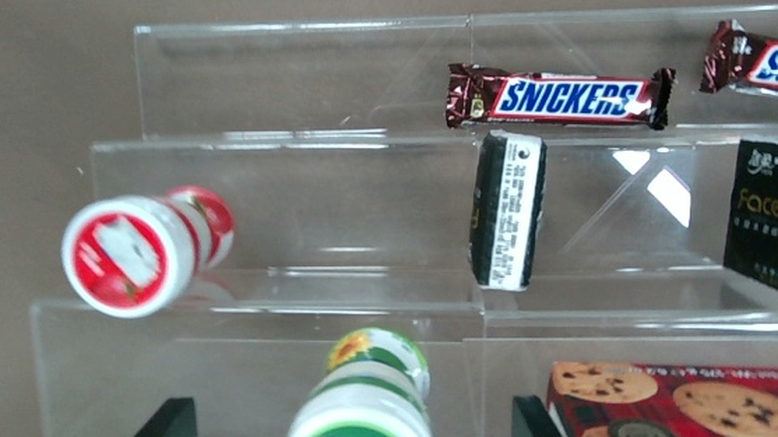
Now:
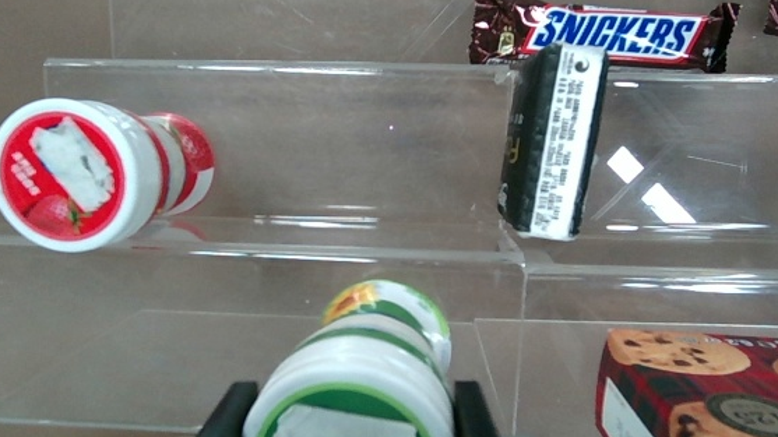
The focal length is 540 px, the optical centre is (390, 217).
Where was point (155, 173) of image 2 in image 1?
[189, 249]
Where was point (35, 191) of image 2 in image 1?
[100, 273]
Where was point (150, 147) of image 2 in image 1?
[184, 231]
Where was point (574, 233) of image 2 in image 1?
[525, 285]
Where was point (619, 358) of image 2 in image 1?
[557, 387]
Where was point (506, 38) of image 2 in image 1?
[476, 103]
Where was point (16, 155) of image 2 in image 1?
[83, 245]
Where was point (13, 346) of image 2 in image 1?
[82, 387]
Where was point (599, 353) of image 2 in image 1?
[547, 381]
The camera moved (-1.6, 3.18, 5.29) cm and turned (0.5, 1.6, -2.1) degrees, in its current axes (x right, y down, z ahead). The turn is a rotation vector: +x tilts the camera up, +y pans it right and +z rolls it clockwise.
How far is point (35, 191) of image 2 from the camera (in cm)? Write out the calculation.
Match in image 1: (100, 273)
Lens distortion: small
Corrected for the turn = (100, 273) rotated by (-0.5, -1.6, 2.1) degrees = (78, 268)
Shift in y = 268 - 191 = 77 px
Pixels from centre = 268 - 217 = 51 px
Depth = (focal length * move down - pixels from centre * move ahead) / shift = (540 * 3.18 - 51 * 5.29) / 77 = (1717.2 - 269.79) / 77 = 1447.41 / 77 = 18.8 cm
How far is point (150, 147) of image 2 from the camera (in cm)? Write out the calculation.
Match in image 1: (184, 231)
Lens distortion: small
Corrected for the turn = (184, 231) rotated by (-0.5, -1.6, 2.1) degrees = (166, 228)
Shift in y = 228 - 147 = 81 px
Pixels from centre = 228 - 217 = 11 px
Depth = (focal length * move down - pixels from centre * move ahead) / shift = (540 * 3.18 - 11 * 5.29) / 81 = (1717.2 - 58.19) / 81 = 1659.01 / 81 = 20.5 cm
